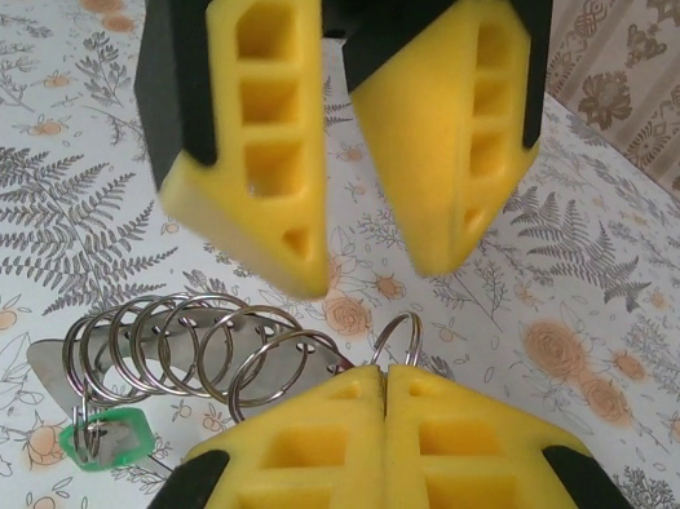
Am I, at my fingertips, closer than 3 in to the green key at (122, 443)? No.
